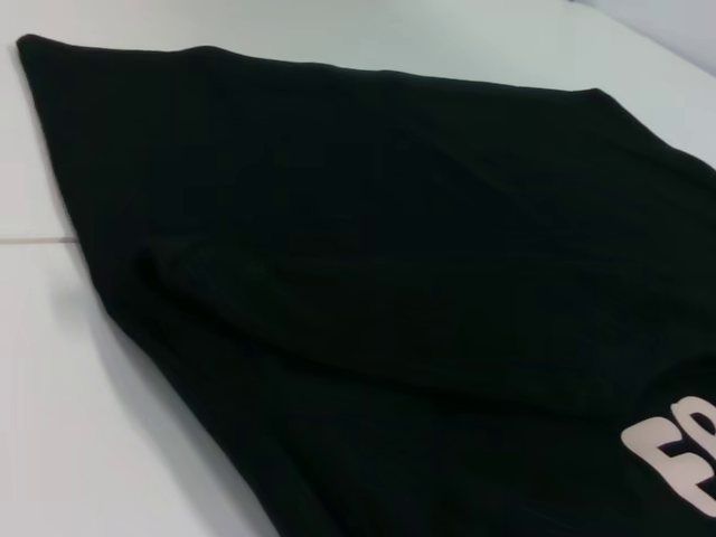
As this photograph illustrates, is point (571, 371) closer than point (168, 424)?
No

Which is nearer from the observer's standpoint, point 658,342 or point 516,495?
point 516,495

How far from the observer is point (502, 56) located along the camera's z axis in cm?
69.6

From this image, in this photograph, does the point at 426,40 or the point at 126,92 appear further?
the point at 426,40

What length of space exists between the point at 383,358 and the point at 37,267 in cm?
14.2

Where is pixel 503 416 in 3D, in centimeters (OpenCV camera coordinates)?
(6.2, 5.8, 27.6)

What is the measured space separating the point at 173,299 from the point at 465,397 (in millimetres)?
124

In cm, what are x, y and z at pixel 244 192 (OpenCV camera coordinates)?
(-5.5, -4.1, 35.4)

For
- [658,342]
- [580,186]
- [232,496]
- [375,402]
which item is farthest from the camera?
[580,186]

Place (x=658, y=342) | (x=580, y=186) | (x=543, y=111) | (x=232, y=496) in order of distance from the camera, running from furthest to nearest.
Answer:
(x=543, y=111) > (x=580, y=186) > (x=658, y=342) > (x=232, y=496)

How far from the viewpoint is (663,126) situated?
0.661 metres

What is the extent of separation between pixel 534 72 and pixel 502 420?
499 millimetres

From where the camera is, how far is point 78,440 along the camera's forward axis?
21.5 centimetres

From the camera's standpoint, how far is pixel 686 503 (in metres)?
0.266

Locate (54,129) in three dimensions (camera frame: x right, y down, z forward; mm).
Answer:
(-150, -73, 349)

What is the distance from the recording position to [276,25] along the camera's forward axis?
1.887ft

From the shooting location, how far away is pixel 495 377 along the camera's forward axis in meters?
0.291

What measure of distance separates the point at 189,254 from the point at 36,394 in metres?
0.088

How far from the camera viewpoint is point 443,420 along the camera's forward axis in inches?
10.45

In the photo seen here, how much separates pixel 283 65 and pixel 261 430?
34.3 cm

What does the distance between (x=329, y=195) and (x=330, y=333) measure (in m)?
0.116

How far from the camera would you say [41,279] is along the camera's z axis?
0.874 feet

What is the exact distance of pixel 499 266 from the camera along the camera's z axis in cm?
36.8
